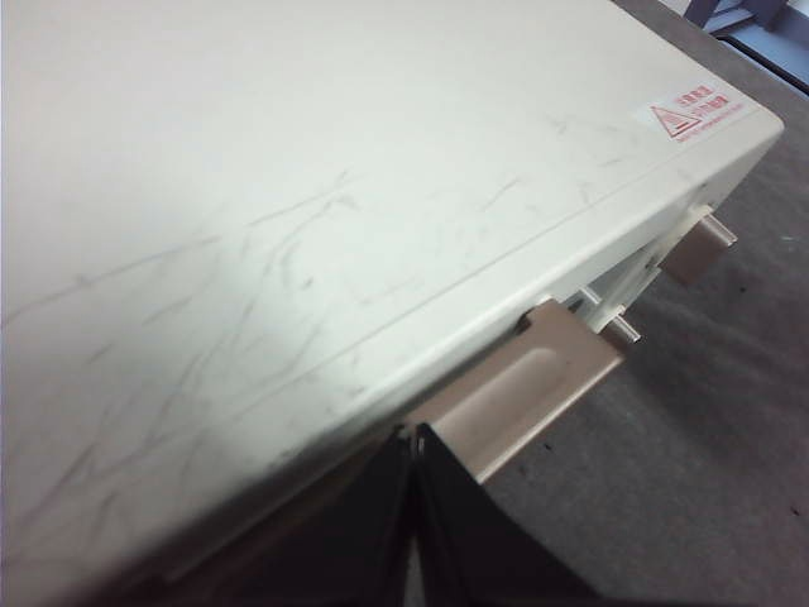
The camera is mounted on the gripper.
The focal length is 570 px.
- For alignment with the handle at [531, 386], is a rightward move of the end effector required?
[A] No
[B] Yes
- B
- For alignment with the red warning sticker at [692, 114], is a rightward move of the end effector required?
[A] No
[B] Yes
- B
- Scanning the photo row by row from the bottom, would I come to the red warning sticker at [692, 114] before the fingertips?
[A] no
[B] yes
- A
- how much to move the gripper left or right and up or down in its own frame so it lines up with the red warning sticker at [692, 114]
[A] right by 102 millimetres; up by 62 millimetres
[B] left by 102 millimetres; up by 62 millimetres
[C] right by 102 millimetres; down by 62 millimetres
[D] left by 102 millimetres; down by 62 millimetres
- A
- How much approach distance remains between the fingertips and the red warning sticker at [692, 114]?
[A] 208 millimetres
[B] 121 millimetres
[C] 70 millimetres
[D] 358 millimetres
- B
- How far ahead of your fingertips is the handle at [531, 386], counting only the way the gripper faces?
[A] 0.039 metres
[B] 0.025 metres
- B
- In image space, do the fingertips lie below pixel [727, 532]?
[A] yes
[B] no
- B
